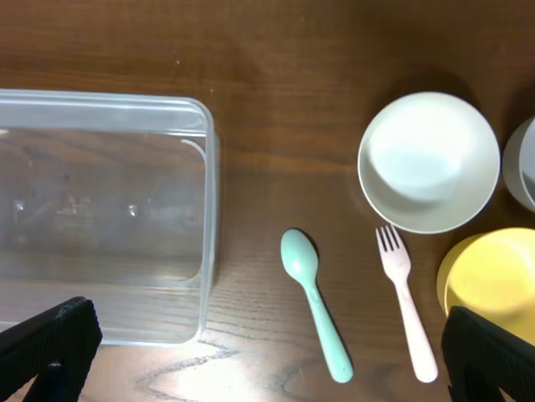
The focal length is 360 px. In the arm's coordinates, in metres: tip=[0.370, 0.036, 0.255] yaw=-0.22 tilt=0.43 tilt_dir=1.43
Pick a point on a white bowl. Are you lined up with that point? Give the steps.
White bowl: at (428, 154)
Going straight down, the gripper lands at: (276, 235)
Gap right in the picture ≈ 0.147 m
Gap up in the picture ≈ 0.080 m
Picture right, in the arm's axes = (cos(yaw), sin(yaw)) = (cos(-0.22), sin(-0.22)) = (0.976, -0.218)
Picture up, in the arm's axes = (-sin(yaw), cos(yaw)) = (0.218, 0.976)
Move = gap right × picture right + gap up × picture up = 0.147 × (0.976, -0.218) + 0.080 × (0.218, 0.976) = (0.161, 0.046) m
Goal = tip + move = (0.370, 0.036) + (0.161, 0.046) = (0.531, 0.082) m
Length of the move = √(0.161² + 0.046²) = 0.167 m
Lined up (within 0.02 m)? 0.167 ≥ 0.02, so no
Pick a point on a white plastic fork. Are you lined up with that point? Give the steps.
White plastic fork: at (394, 252)
Going straight down, the gripper lands at: (276, 235)
Gap right in the picture ≈ 0.113 m
Gap up in the picture ≈ -0.015 m
Picture right, in the arm's axes = (cos(yaw), sin(yaw)) = (cos(-0.22), sin(-0.22)) = (0.976, -0.218)
Picture up, in the arm's axes = (-sin(yaw), cos(yaw)) = (0.218, 0.976)
Move = gap right × picture right + gap up × picture up = 0.113 × (0.976, -0.218) + (-0.015) × (0.218, 0.976) = (0.107, -0.039) m
Goal = tip + move = (0.370, 0.036) + (0.107, -0.039) = (0.477, -0.003) m
Length of the move = √(0.107² + (-0.039)²) = 0.114 m
Lined up (within 0.02 m)? 0.114 ≥ 0.02, so no
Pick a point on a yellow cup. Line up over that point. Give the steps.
Yellow cup: at (509, 275)
Going straight down, the gripper lands at: (276, 235)
Gap right in the picture ≈ 0.227 m
Gap up in the picture ≈ -0.036 m
Picture right, in the arm's axes = (cos(yaw), sin(yaw)) = (cos(-0.22), sin(-0.22)) = (0.976, -0.218)
Picture up, in the arm's axes = (-sin(yaw), cos(yaw)) = (0.218, 0.976)
Move = gap right × picture right + gap up × picture up = 0.227 × (0.976, -0.218) + (-0.036) × (0.218, 0.976) = (0.214, -0.085) m
Goal = tip + move = (0.370, 0.036) + (0.214, -0.085) = (0.584, -0.049) m
Length of the move = √(0.214² + (-0.085)²) = 0.230 m
Lined up to begin with (within 0.02 m)? 0.230 ≥ 0.02, so no
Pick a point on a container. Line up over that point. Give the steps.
Container: at (64, 178)
Going straight down, the gripper lands at: (276, 235)
Gap right in the picture ≈ -0.216 m
Gap up in the picture ≈ 0.058 m
Picture right, in the arm's axes = (cos(yaw), sin(yaw)) = (cos(-0.22), sin(-0.22)) = (0.976, -0.218)
Picture up, in the arm's axes = (-sin(yaw), cos(yaw)) = (0.218, 0.976)
Move = gap right × picture right + gap up × picture up = -0.216 × (0.976, -0.218) + 0.058 × (0.218, 0.976) = (-0.198, 0.104) m
Goal = tip + move = (0.370, 0.036) + (-0.198, 0.104) = (0.172, 0.140) m
Length of the move = √((-0.198)² + 0.104²) = 0.224 m
Lined up to begin with (within 0.02 m)? 0.224 ≥ 0.02, so no
